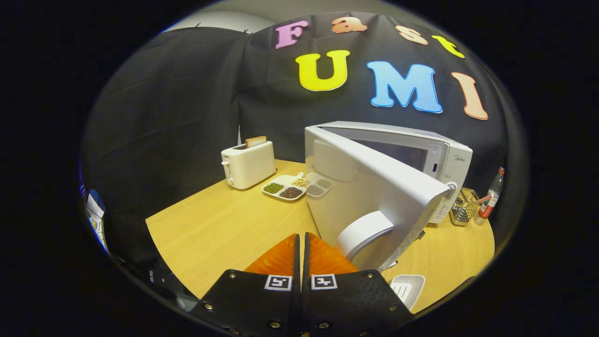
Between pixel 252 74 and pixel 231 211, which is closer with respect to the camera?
pixel 231 211

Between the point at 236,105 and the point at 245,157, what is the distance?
0.631 m

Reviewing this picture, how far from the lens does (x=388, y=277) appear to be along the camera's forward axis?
18.7cm

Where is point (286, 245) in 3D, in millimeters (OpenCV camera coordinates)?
(-15, 69, 116)

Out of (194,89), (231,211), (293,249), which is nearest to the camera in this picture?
(293,249)

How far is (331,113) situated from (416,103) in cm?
43.6

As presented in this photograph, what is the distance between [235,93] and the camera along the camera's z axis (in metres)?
0.805

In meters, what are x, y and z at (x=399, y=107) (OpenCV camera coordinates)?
(0.437, -0.350, 0.536)

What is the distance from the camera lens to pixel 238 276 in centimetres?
6.4

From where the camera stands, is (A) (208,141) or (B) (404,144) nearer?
(B) (404,144)

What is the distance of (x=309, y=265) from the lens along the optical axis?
0.293ft

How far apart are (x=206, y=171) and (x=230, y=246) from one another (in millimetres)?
689

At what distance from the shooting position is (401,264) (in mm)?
206

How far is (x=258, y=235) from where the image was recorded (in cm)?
33.4

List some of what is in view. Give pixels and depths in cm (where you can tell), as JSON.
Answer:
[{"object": "curved white handle", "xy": [362, 231]}, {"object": "wire basket", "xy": [464, 209]}, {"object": "white toaster", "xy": [248, 164], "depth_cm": 51.6}, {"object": "small white dish", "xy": [406, 288]}, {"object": "white microwave", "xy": [439, 154]}, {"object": "bottle", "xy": [491, 203]}]

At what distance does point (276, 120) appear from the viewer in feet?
2.715

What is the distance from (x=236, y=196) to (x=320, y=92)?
26.81 inches

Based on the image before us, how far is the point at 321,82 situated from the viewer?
2.157ft
